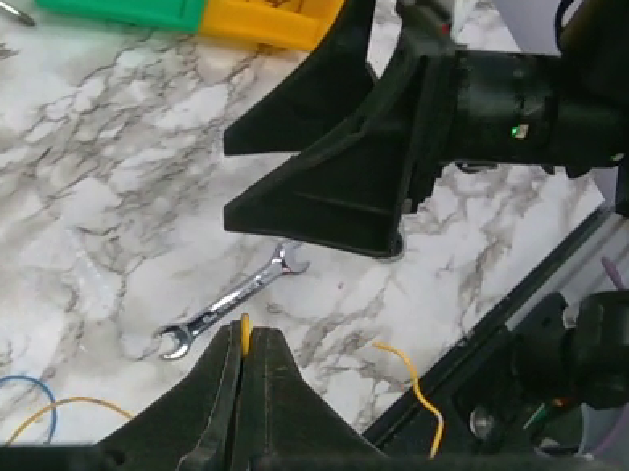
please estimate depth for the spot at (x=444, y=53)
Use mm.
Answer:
Along the camera's viewing axis, the spot at (x=444, y=53) is 250 mm out.
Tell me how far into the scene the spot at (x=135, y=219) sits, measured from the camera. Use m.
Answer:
The spot at (x=135, y=219) is at a depth of 0.446 m.
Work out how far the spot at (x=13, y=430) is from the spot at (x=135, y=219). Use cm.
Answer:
Taking depth into account, the spot at (x=13, y=430) and the spot at (x=135, y=219) are 16.2 cm apart.
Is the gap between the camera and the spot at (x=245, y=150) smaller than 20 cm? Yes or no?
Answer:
no
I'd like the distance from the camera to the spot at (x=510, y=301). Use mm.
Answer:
Along the camera's viewing axis, the spot at (x=510, y=301) is 639 mm out.
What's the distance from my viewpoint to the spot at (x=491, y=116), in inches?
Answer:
The spot at (x=491, y=116) sits 11.8 in from the camera.
